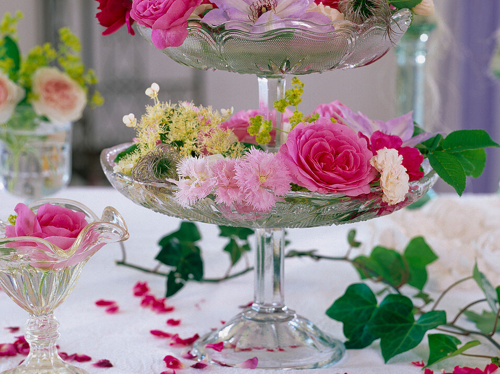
Q: distance between the glass cake stand at (296, 207) and the glass pedestal base at (269, 341)?
about 168 mm
How far does pixel (216, 15) lie from the point of view of this shot?
about 743 mm
Which sits further from the lens, the glass pedestal base at (269, 341) or pixel (498, 257)?
pixel (498, 257)
Camera distance of the glass cake stand at (296, 207)?
about 744 mm
What's the camera depth reading for pixel (456, 148)?
about 831 mm
Give the depth of pixel (177, 185) relative to the camera.
about 748 mm
